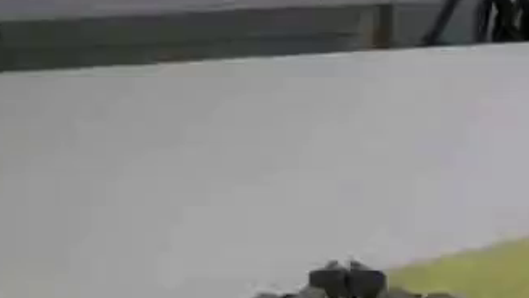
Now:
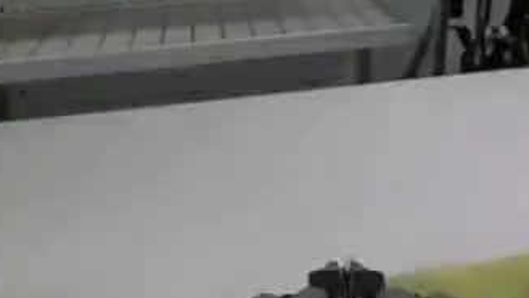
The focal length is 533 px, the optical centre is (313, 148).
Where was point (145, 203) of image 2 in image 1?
[124, 219]
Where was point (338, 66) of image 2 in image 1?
[354, 22]
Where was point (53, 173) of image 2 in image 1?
out of view
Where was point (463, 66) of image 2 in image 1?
[497, 29]
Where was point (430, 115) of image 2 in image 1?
[511, 97]
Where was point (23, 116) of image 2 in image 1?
out of view
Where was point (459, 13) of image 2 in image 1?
out of view
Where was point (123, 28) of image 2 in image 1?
out of view
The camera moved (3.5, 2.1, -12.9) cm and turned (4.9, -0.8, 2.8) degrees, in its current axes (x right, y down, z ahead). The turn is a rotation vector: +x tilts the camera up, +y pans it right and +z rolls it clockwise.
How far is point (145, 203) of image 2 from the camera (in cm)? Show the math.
Same point in image 1: (124, 219)
Lens distortion: small
Without the rotation = (124, 219) rotated by (-4.9, 0.8, -2.8) degrees = (134, 275)
Parallax in y = 275 - 203 = 72 px
Pixels from centre = 275 - 148 = 127 px
Depth = (focal length × move down - pixels from centre × move ahead) / parallax = (533 × 2.1 - 127 × (-12.9)) / 72 = (1119.3 - (-1638.3)) / 72 = 2757.6 / 72 = 38.3 cm
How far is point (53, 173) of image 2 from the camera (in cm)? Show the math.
Same point in image 1: out of view, so can't triangulate
Depth by eye ≈ 43.0 cm
